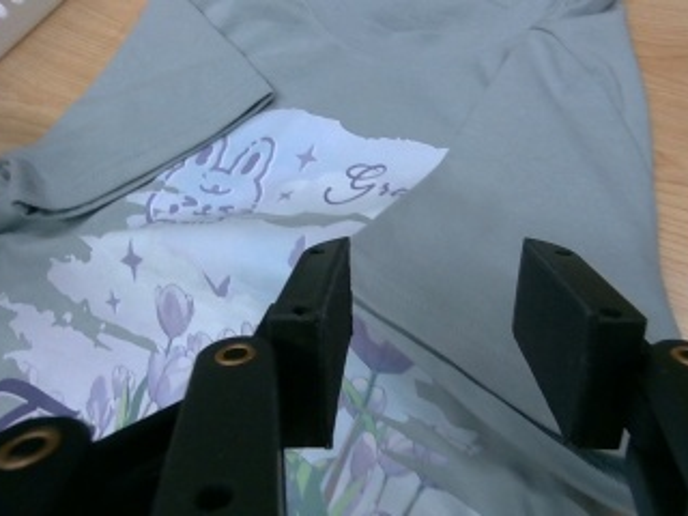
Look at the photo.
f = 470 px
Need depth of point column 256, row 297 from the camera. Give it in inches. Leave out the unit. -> 7.7
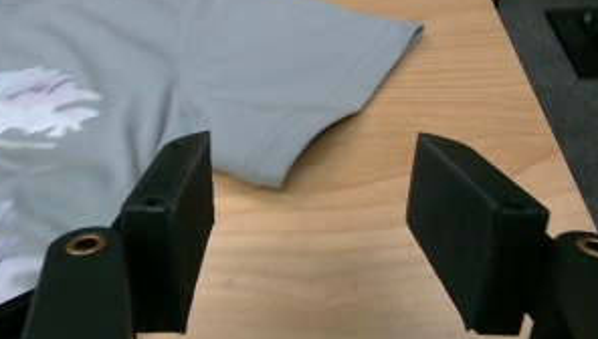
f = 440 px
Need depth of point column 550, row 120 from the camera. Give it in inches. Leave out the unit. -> 42.0
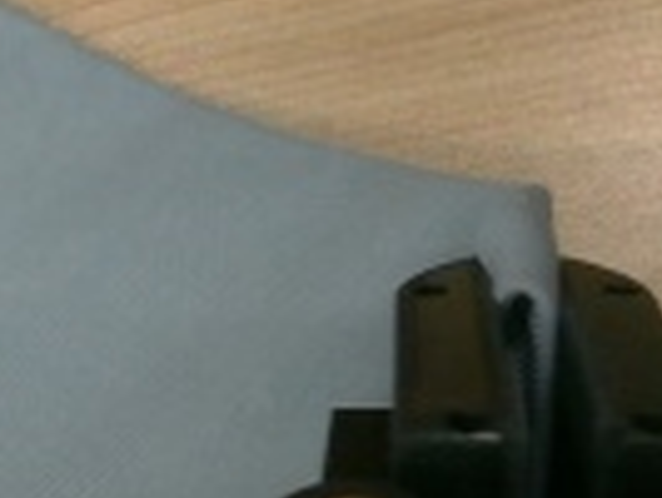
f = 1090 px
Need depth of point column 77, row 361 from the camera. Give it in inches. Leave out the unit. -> 5.8
